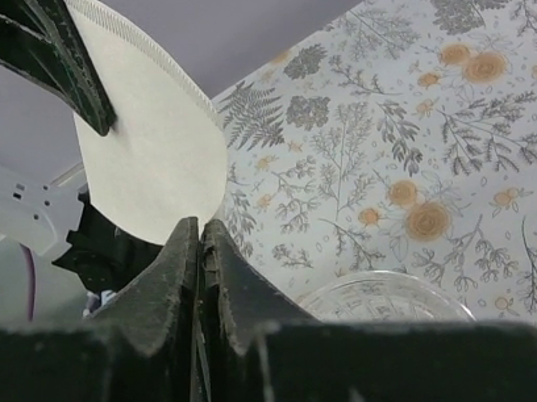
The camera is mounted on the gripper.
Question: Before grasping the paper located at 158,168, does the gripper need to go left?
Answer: yep

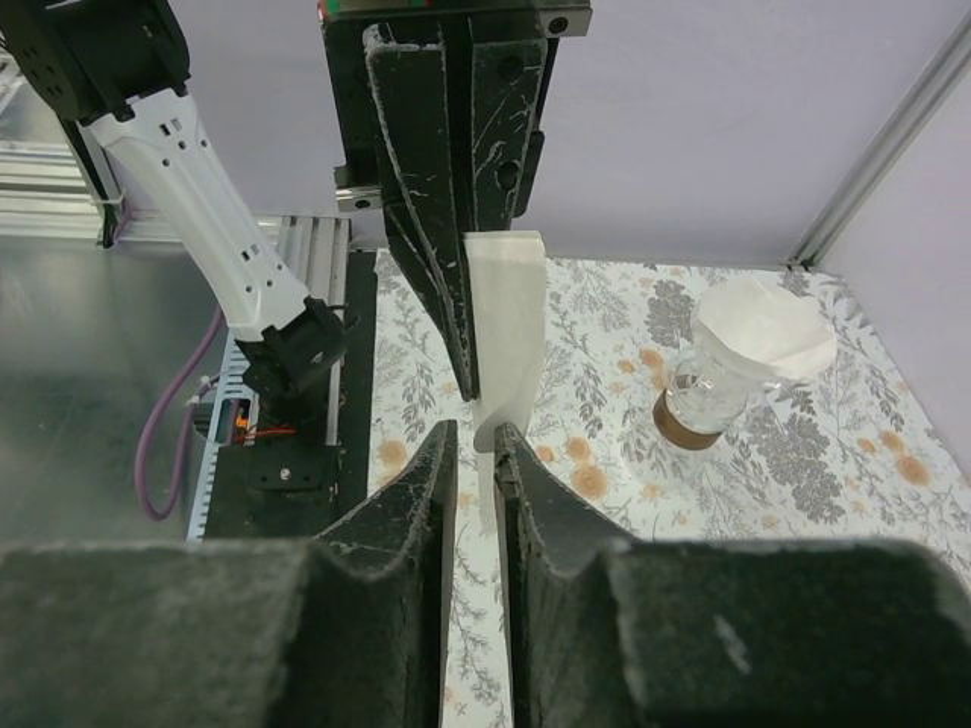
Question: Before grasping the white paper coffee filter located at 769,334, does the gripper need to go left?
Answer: nope

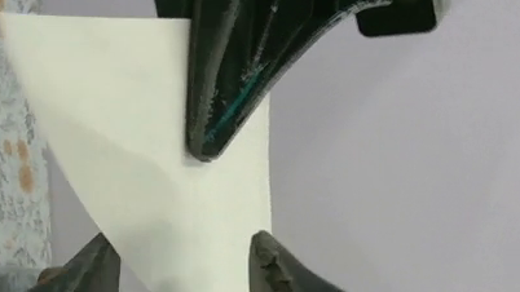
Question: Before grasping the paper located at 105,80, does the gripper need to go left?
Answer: yep

